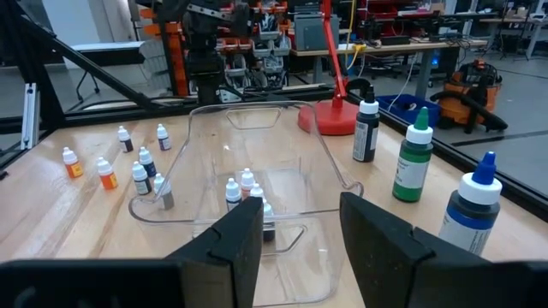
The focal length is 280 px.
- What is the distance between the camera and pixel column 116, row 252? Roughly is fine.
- 12 inches
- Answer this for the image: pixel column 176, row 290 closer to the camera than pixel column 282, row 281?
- yep
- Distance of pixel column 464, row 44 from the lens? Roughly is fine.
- 94 inches
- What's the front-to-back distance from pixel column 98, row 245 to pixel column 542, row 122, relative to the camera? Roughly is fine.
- 78 inches
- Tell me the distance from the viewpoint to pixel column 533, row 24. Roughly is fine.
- 156 inches
